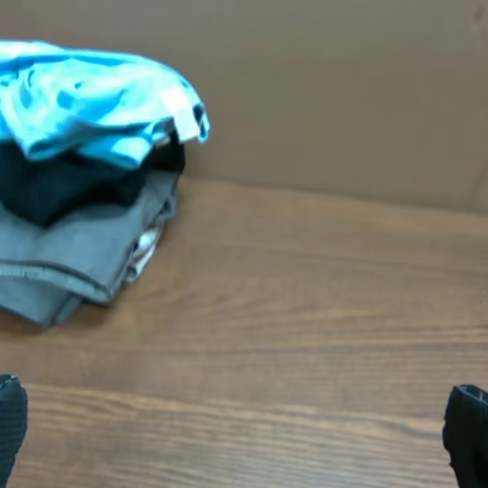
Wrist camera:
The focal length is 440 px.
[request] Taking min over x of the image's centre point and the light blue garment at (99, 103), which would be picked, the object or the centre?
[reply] the object
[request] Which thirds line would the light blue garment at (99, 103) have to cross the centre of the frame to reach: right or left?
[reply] right
